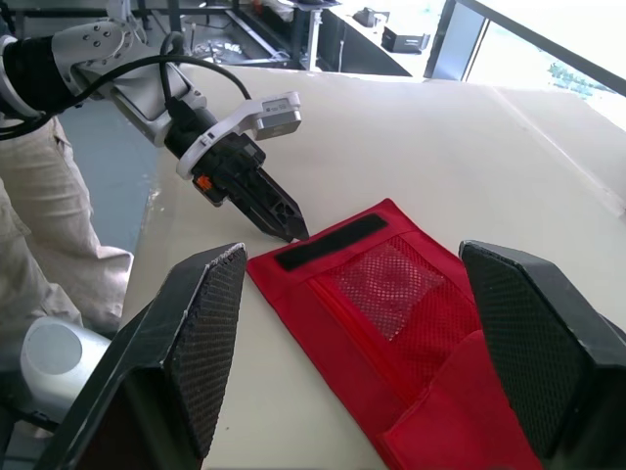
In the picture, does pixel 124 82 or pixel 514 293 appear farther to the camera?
pixel 124 82

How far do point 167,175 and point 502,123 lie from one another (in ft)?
1.759

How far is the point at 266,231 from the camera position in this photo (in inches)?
14.42

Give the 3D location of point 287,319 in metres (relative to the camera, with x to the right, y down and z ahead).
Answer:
(-0.020, 0.071, 0.312)

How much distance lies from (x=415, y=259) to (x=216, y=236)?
19.4 centimetres

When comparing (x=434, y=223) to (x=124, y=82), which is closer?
(x=124, y=82)

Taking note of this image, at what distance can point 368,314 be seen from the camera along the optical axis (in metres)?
0.317

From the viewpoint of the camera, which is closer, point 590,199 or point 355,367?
point 355,367

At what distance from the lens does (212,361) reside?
7.4 cm

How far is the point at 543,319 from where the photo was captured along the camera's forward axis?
67 millimetres

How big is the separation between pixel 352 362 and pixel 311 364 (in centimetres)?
3.1

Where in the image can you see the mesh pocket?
[390, 285]

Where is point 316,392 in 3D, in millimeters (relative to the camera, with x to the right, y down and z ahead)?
(4, 115, 272)

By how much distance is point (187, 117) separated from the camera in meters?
0.332

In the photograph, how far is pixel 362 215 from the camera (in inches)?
16.13

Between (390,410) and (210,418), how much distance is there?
222mm

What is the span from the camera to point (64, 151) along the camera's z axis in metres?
0.717

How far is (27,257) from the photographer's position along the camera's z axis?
0.517m
